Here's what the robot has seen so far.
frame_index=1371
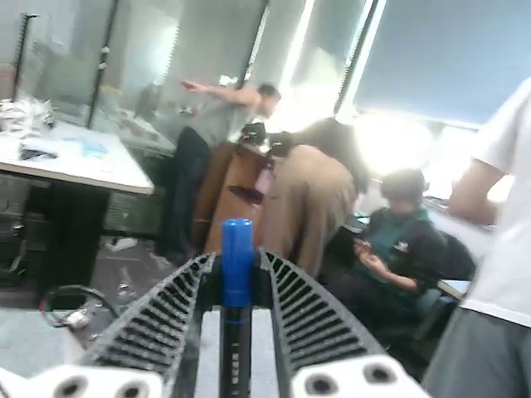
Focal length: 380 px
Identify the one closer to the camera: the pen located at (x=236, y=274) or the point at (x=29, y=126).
the pen located at (x=236, y=274)
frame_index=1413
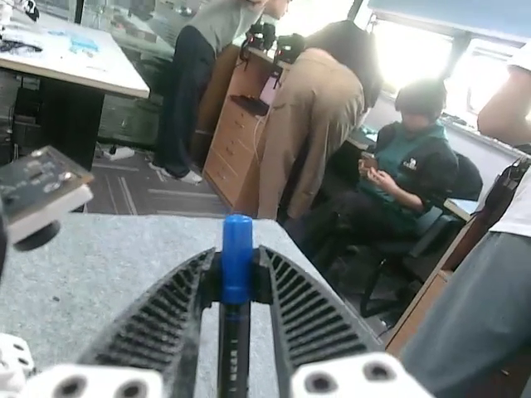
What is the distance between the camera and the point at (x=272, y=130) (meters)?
1.7 metres
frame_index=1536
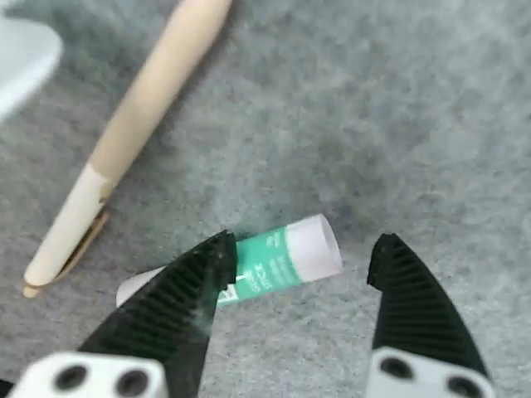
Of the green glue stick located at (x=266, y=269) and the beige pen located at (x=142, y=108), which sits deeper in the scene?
the green glue stick
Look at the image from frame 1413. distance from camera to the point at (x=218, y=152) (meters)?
2.2 metres
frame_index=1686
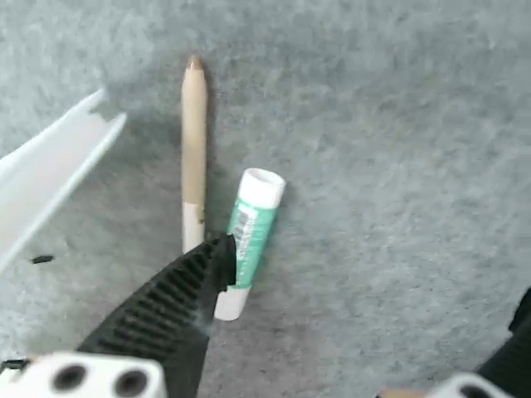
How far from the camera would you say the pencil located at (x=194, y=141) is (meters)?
0.2 metres
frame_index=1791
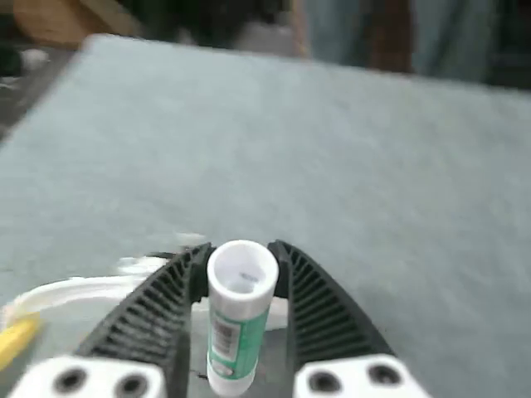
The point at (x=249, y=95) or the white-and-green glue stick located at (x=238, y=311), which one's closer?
the white-and-green glue stick located at (x=238, y=311)
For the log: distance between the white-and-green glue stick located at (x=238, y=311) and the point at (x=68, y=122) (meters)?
0.6 metres
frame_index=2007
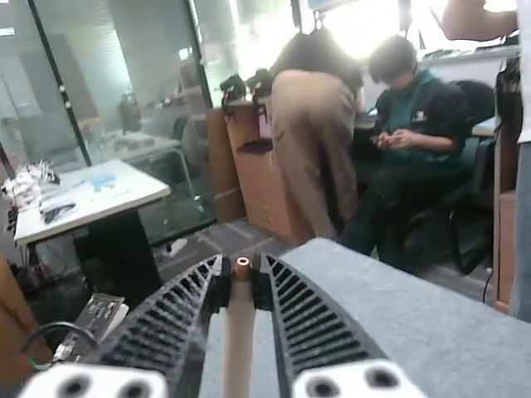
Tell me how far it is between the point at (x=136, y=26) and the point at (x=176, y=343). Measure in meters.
2.6 metres
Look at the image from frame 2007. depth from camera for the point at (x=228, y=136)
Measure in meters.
2.5 metres
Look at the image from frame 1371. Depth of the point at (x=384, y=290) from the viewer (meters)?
1.8 metres
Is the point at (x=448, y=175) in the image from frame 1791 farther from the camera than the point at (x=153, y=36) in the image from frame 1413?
no
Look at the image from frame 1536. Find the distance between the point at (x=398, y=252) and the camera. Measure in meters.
0.1 metres
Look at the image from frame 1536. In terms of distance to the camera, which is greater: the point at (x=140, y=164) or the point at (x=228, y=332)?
the point at (x=228, y=332)
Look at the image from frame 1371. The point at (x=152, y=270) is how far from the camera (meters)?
2.2 metres
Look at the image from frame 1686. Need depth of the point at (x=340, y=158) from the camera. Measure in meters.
0.2 metres
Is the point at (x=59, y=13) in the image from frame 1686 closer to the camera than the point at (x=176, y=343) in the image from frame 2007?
no
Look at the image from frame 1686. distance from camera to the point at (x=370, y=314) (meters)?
0.2 metres
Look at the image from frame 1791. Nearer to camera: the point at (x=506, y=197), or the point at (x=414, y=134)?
the point at (x=506, y=197)
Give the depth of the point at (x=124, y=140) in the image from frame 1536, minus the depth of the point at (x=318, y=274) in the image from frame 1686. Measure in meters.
-0.1 metres
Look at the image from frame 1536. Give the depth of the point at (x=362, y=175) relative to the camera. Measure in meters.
0.1 metres
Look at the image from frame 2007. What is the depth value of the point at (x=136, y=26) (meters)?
2.3 metres
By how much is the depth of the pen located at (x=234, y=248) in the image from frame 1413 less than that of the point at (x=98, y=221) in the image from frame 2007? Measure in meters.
1.3 metres
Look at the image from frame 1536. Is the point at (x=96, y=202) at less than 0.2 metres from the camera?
yes
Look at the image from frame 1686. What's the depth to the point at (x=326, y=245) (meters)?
0.2 metres
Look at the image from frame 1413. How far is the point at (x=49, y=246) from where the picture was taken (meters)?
0.5 metres
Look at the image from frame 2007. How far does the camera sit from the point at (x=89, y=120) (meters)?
2.3 metres
